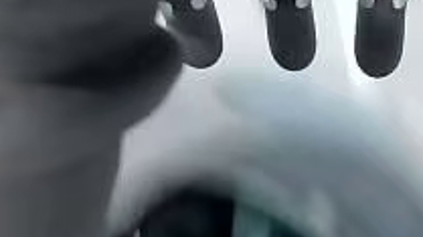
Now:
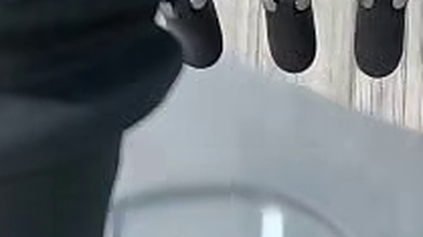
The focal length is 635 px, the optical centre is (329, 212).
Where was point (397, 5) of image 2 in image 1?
on the gripper
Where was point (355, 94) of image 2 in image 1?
out of view
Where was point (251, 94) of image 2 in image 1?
out of view
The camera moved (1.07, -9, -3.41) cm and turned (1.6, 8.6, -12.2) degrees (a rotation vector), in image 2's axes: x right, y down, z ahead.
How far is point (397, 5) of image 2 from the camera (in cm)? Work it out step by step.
In image 1: it moves with the camera, so can't triangulate
Estimated depth ≈ 16.7 cm
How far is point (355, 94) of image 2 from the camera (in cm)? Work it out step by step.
In image 1: out of view, so can't triangulate
Estimated depth ≈ 65.1 cm
